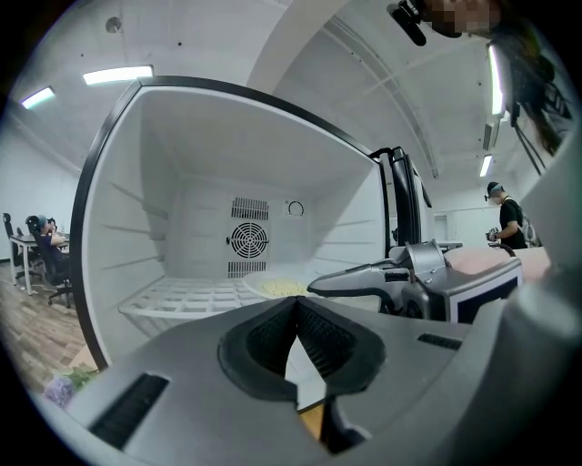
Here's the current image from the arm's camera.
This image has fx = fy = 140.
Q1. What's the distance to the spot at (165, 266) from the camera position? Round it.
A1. approximately 20cm

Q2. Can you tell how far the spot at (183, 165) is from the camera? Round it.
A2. approximately 20cm

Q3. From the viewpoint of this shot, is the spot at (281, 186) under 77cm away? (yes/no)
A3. yes

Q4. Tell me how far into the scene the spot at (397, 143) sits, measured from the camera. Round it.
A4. approximately 246cm

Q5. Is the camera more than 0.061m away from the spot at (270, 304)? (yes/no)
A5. yes

